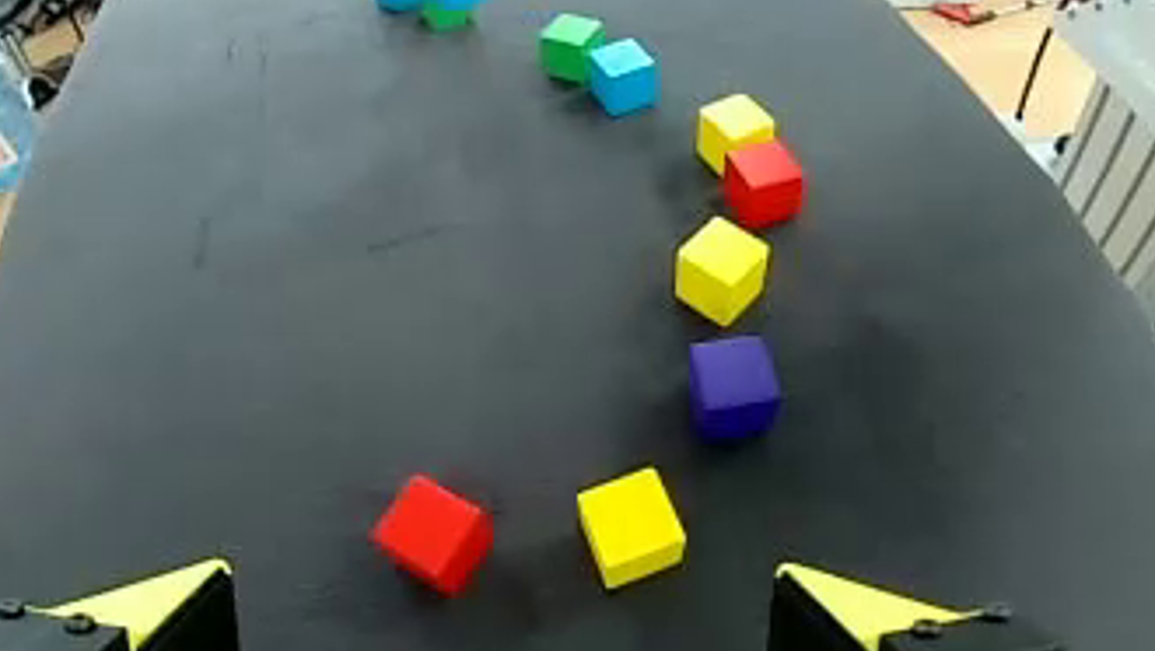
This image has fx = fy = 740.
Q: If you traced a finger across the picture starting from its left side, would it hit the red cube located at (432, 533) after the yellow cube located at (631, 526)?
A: no
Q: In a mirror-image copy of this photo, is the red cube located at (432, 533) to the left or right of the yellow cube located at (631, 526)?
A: right
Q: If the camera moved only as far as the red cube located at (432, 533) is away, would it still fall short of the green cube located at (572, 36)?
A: yes
